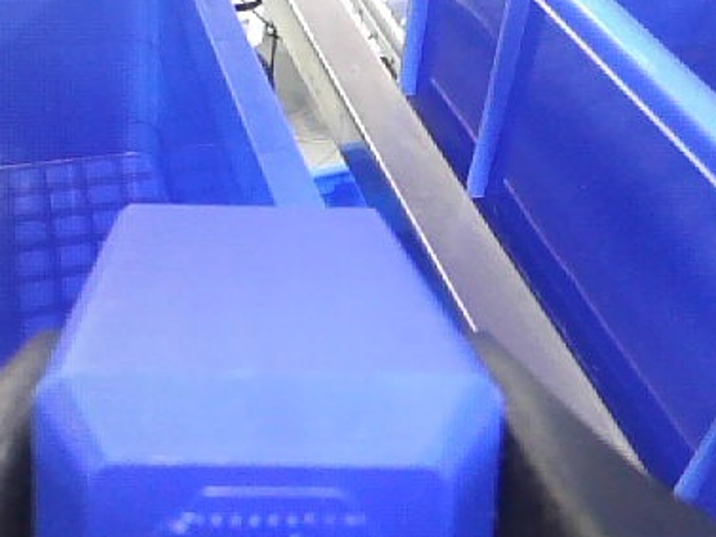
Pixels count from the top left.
- Distance of pixel (295, 302) from the lens?
a) 0.943 m
b) 0.454 m
c) 0.105 m
d) 0.219 m
- c) 0.105 m
- I'm trying to figure out if the steel rail @ (386, 107) or pixel (405, 443) is closer to the camera. Which?
a) the steel rail @ (386, 107)
b) pixel (405, 443)
- b) pixel (405, 443)
- Give me the depth of pixel (361, 429).
a) 0.181 m
b) 0.086 m
c) 0.125 m
- b) 0.086 m
- What's the range from the camera to pixel (572, 517)?
a) 0.056 m
b) 0.081 m
c) 0.026 m
d) 0.038 m
- b) 0.081 m
